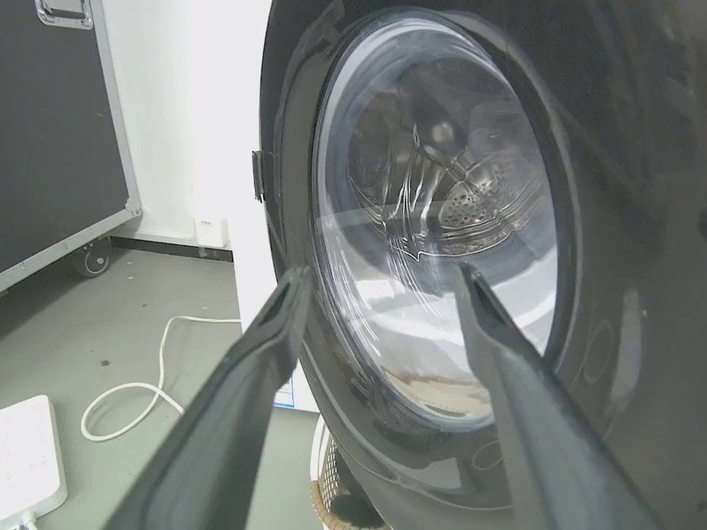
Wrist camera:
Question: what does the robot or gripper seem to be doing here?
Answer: maybe opening or closing a round door

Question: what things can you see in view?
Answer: a washing machine, two gripper fingers, a dark case on wheels, a white cable, a white box-like device and part of a basket.

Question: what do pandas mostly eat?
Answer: pandas mostly eat bamboo.

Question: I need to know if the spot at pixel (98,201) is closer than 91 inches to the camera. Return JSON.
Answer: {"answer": true}

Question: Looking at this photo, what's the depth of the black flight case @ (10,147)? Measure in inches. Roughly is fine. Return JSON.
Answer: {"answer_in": 31}

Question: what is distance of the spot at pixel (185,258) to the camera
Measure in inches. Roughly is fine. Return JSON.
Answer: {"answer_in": 49}

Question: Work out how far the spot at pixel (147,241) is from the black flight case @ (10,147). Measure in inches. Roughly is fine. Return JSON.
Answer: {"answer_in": 20}

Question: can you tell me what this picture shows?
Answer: a two-fingered gripper is in front of a dark front-loading washing machine with a round glass door, in a room with a grey floor and white wall.

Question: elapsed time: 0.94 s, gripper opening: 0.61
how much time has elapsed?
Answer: 0.94 s

